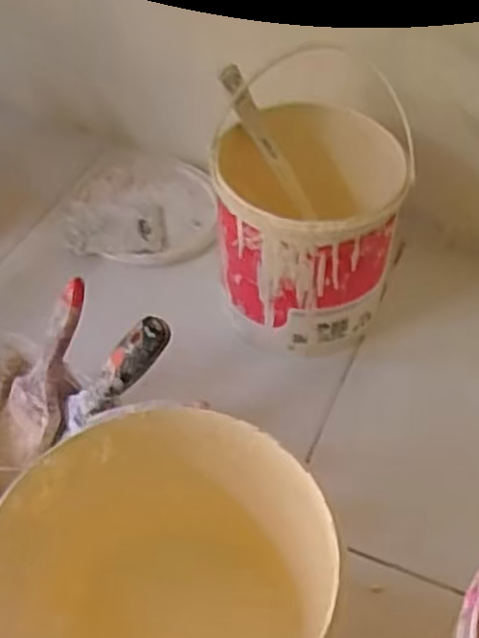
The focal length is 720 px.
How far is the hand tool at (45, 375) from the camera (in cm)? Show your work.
Opposite edges: (83, 281), (13, 451)
Real size across the view ≈ 15.7 cm
Apparent size = sqrt((83 - 13)^2 + (451 - 281)^2) = 184 px
Distance from the camera = focal length * real size / apparent size = 720 * 15.7 / 184 = 61.4 cm
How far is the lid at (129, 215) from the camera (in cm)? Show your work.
Opposite edges: (61, 207), (216, 207)
Real size across the view ≈ 18.3 cm
Apparent size = 216 - 61 = 155 px
Distance from the camera = focal length * real size / apparent size = 720 * 18.3 / 155 = 85.0 cm
